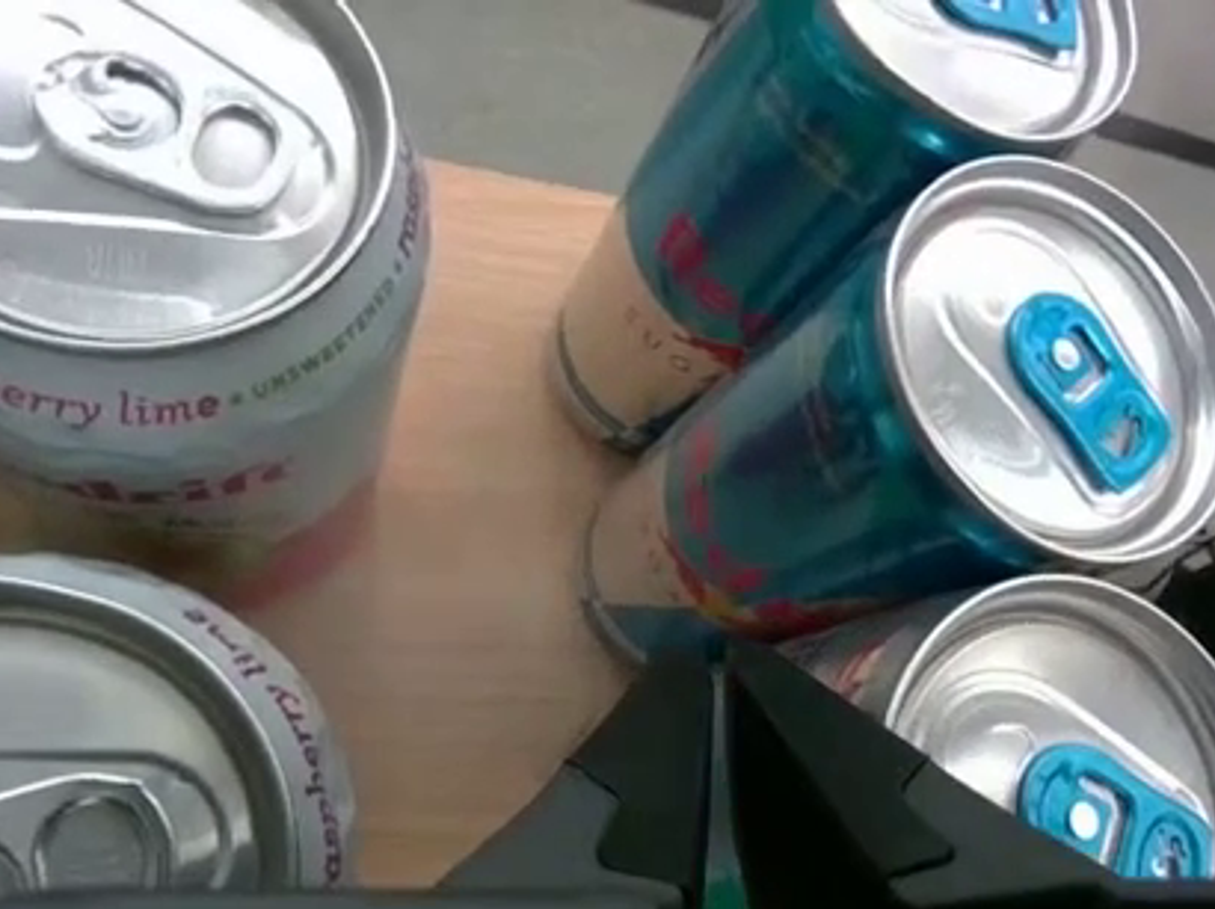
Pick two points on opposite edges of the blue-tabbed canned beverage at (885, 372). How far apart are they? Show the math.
Actual span ~ 4.2 cm
Endpoints: (860, 250), (932, 592)
Span in pixels = sqrt((932 - 860)**2 + (592 - 250)**2) = 349 px
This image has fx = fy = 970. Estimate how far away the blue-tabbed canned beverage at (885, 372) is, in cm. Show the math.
Depth = focal length * actual span / span in pixels = 970 * 4.2 / 349 = 11.7 cm
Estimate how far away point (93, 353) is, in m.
0.09
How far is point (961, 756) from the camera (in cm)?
10.4
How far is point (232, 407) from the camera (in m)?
0.10
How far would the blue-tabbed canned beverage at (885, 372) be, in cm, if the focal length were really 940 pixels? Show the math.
Depth = focal length * actual span / span in pixels = 940 * 4.2 / 349 = 11.3 cm
